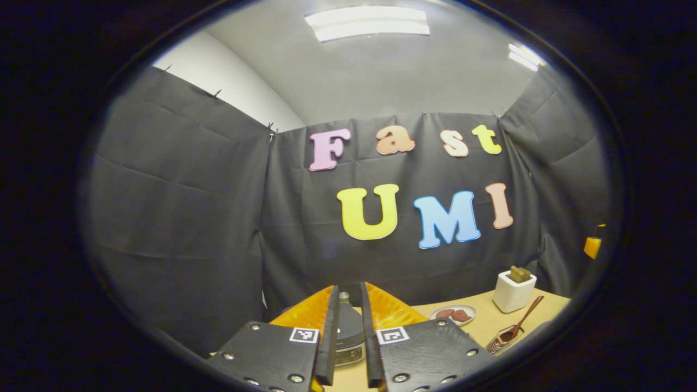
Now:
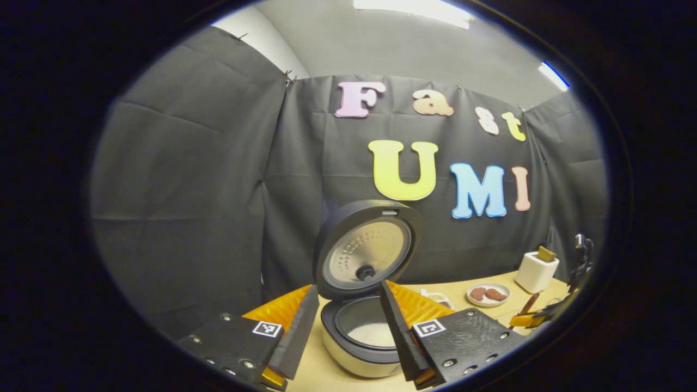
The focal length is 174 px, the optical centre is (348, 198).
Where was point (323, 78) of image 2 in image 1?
[299, 130]
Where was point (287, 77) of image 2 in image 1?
[271, 130]
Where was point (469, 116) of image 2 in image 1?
[434, 144]
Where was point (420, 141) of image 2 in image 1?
[381, 184]
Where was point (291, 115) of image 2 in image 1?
[275, 172]
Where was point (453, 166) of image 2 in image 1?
[416, 202]
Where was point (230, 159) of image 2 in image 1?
[230, 215]
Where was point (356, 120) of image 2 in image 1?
[327, 172]
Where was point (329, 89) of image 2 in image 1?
[303, 142]
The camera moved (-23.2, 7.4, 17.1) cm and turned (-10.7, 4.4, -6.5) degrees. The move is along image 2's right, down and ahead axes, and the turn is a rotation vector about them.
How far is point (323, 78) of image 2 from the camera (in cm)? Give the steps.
In image 1: (299, 130)
Lens distortion: too large to triangulate
Estimated depth: about 94.8 cm
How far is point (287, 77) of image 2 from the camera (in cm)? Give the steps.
In image 1: (271, 130)
Lens distortion: too large to triangulate
Estimated depth: about 96.6 cm
